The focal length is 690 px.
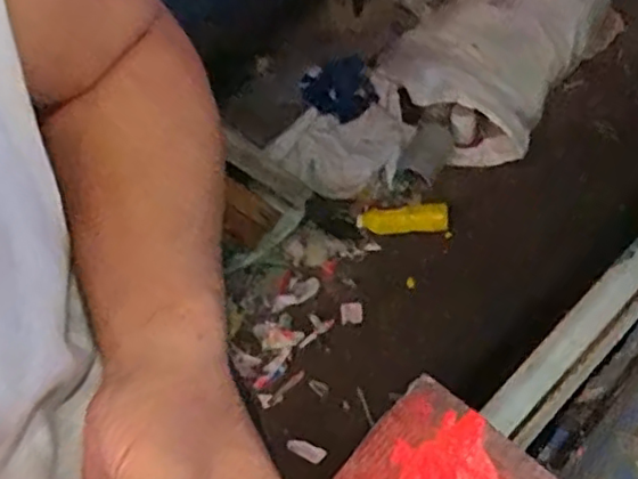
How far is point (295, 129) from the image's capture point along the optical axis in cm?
160.4

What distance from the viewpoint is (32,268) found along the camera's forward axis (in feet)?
1.000

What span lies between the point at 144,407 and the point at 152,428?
1.1 centimetres

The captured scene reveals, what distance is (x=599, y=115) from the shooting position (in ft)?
5.695

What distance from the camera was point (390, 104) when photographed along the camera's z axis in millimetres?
1662

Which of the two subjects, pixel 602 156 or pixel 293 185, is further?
pixel 602 156

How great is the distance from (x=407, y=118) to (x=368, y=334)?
53.3cm

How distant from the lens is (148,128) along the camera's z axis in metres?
0.394

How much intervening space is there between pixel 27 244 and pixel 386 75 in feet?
4.696

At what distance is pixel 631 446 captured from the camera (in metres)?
0.409

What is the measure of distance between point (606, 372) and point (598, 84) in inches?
55.80

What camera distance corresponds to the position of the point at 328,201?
5.254ft

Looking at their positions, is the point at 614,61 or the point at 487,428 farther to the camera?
the point at 614,61

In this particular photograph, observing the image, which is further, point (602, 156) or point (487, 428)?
point (602, 156)

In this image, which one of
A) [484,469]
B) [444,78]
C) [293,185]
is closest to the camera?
[484,469]

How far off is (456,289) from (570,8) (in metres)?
0.746

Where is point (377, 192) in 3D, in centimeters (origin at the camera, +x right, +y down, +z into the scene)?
(14.6, -11.3, 168.8)

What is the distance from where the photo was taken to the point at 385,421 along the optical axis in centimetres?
35.2

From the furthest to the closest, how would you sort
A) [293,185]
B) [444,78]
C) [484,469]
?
1. [444,78]
2. [293,185]
3. [484,469]

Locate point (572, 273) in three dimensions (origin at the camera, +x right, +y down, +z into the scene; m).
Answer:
(0.601, 0.077, 1.571)

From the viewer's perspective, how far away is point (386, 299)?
60.96 inches

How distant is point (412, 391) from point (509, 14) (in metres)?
1.502

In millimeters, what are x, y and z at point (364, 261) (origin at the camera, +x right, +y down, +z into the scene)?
(105, 51, 1569)
